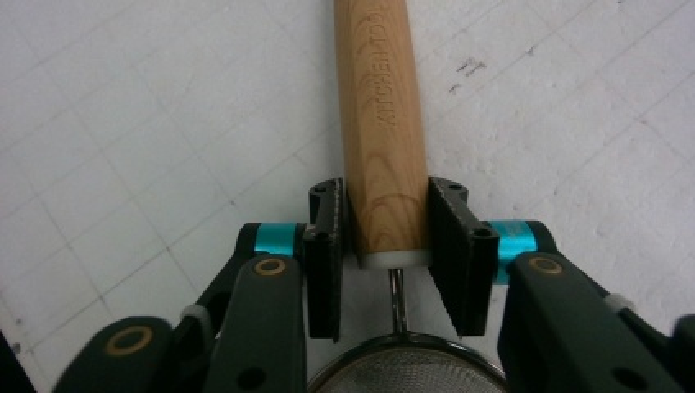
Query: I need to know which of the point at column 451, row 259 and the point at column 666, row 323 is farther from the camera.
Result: The point at column 666, row 323.
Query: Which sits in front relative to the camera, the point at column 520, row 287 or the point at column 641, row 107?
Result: The point at column 520, row 287.
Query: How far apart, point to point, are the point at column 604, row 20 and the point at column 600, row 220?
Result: 6.8 cm.
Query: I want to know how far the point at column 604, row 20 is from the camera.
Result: 11.9 cm.
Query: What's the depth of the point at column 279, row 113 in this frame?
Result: 11.5 cm.
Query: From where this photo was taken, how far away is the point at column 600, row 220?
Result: 10.6 cm.
